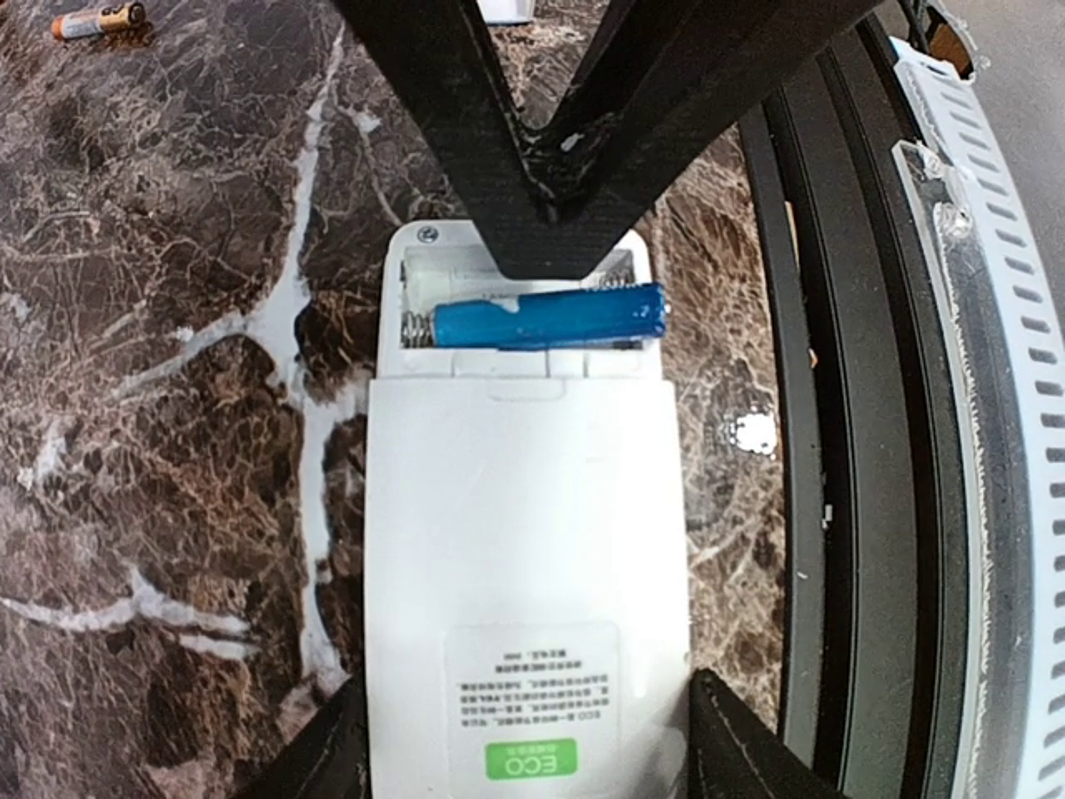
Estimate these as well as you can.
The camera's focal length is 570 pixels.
I need the length of the blue battery at (583, 317). [centimeters] Return JSON.
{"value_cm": 4.2}
distance from camera to the blue battery at (583, 317), in centimeters? Return JSON.
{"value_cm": 9.9}
